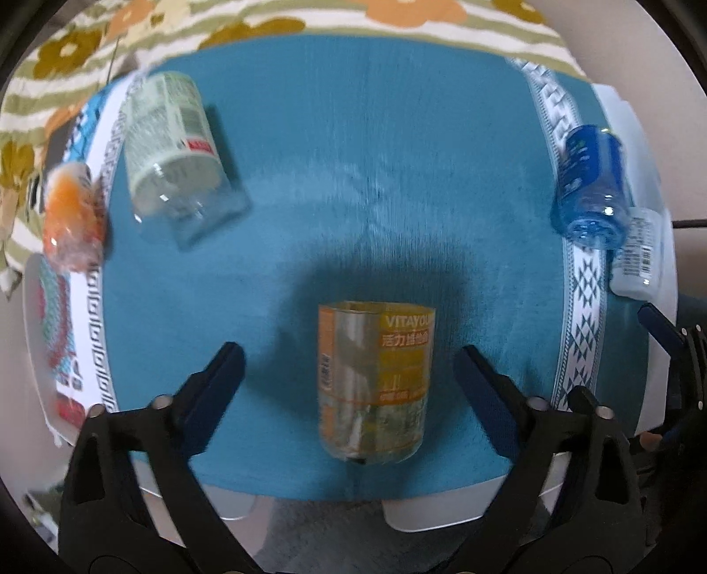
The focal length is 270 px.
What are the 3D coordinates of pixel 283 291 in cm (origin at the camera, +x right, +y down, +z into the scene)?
(-4.3, 1.2, 16.9)

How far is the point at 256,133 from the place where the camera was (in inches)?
6.78

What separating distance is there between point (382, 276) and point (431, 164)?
0.284 feet

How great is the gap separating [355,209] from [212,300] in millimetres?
114

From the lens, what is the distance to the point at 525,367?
0.172 m

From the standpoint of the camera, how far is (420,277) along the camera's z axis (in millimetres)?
172

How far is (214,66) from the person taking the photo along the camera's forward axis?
173 millimetres

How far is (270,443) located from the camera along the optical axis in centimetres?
16.4

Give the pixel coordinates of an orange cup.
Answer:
(70, 221)

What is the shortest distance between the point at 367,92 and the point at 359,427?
0.719 feet

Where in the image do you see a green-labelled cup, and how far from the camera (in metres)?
(172, 145), 0.112 metres

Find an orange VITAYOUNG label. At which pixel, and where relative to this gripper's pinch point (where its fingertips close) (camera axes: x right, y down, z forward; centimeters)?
(375, 384), offset (1.0, 1.3, -2.2)

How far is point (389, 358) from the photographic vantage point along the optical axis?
11.0cm

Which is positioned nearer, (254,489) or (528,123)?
(254,489)

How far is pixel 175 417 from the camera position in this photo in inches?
2.32

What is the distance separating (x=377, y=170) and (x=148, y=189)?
144 millimetres

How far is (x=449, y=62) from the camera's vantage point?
18.1 cm

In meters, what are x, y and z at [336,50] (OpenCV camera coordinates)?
(-0.013, -0.191, 0.178)
